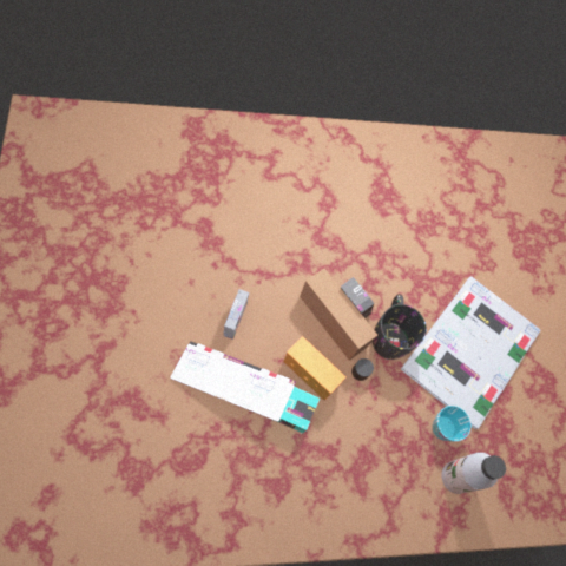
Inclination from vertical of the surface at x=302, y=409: 90°
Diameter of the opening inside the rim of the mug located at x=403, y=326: 7.1 cm
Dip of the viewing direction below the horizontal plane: 65°
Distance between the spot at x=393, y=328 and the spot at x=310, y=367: 17.9 cm
